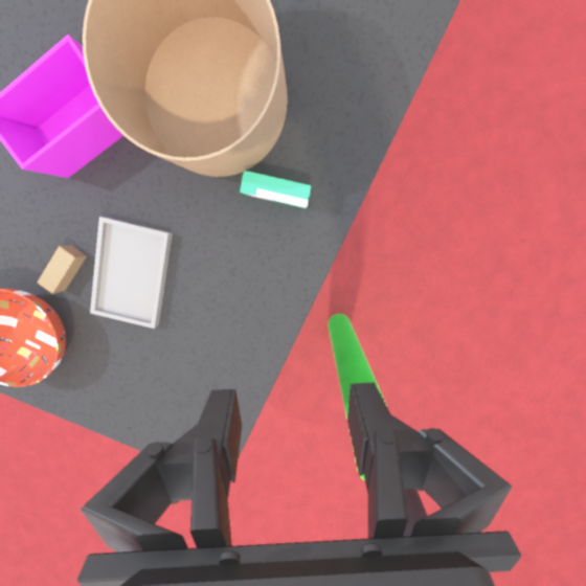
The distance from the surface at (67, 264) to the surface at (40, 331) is 14.3 centimeters.
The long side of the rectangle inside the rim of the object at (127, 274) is 13.9 centimeters.
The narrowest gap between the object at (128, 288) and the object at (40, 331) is 4.2 centimeters.
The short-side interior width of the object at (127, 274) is 9.1 centimeters.
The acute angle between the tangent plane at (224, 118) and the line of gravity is 90°.
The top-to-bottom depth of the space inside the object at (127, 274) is 0.9 centimeters.
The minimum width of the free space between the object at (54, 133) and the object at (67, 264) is 9.9 centimeters.
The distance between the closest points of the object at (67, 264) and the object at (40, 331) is 1.7 centimeters.
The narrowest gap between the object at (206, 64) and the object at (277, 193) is 0.7 centimeters.
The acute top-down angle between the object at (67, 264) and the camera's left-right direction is 52°.
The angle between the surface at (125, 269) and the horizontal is 0°.
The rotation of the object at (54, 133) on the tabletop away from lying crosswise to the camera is 32°.
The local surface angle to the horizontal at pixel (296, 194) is 0°.
